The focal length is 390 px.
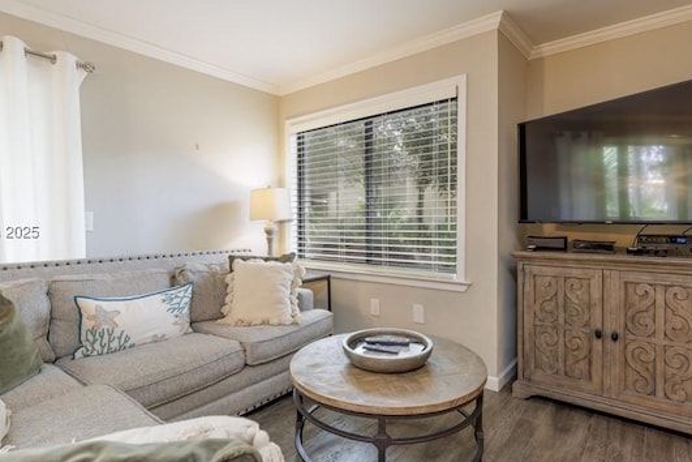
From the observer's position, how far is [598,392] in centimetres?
219

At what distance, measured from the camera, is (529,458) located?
183 cm

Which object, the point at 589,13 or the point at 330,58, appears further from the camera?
the point at 330,58

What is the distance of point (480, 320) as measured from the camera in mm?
2637

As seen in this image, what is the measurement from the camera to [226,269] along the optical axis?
275 cm

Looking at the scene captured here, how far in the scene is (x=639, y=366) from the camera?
6.80 ft

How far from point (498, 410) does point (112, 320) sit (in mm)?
2202

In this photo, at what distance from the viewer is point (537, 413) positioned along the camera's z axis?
2.27 metres

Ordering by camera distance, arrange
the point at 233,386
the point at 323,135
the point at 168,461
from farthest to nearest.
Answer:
the point at 323,135
the point at 233,386
the point at 168,461

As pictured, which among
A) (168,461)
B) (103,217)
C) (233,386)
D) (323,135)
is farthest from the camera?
(323,135)

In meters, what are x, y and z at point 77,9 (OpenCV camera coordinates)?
(-1.64, -1.35, 2.45)

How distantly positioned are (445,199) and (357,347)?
138 centimetres

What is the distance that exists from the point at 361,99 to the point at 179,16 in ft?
4.62

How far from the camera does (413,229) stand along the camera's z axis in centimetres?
300

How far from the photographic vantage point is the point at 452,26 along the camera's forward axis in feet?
8.67

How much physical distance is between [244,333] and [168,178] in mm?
1491

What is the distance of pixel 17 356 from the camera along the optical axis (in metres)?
1.62

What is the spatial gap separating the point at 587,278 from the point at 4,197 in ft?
11.1

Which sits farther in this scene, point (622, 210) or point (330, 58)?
point (330, 58)

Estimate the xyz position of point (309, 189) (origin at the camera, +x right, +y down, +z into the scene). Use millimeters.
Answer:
(-343, -387, 3737)

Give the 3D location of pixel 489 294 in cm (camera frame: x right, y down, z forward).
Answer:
(95, 42, 259)

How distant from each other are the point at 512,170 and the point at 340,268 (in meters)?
1.57
